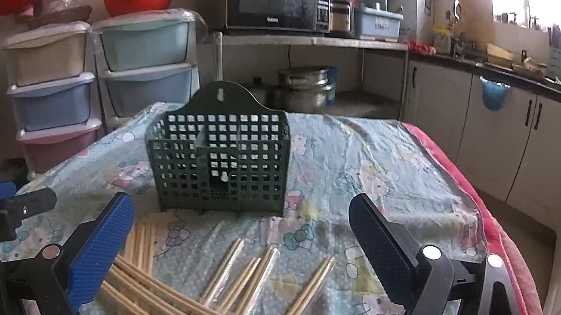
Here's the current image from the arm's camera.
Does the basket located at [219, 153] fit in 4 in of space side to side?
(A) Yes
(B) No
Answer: (B)
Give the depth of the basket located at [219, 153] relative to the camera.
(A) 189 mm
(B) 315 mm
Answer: (B)
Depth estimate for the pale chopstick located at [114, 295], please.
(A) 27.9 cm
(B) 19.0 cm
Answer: (B)
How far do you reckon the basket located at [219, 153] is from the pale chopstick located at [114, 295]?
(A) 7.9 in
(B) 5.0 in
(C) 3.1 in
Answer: (A)
